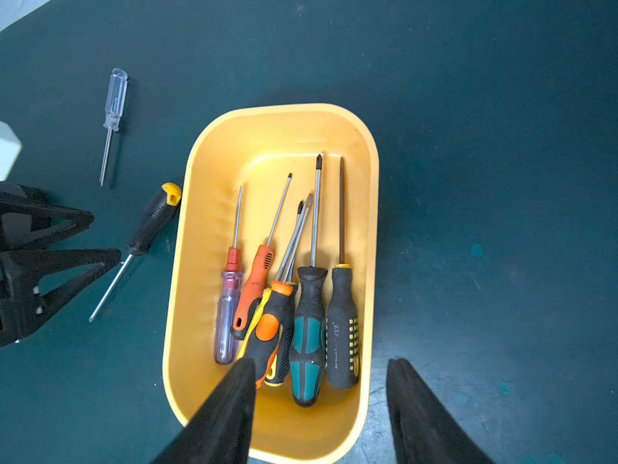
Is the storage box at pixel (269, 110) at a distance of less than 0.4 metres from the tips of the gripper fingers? yes
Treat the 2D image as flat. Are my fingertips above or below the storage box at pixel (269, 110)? below
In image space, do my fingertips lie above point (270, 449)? yes
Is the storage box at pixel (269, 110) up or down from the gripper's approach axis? up
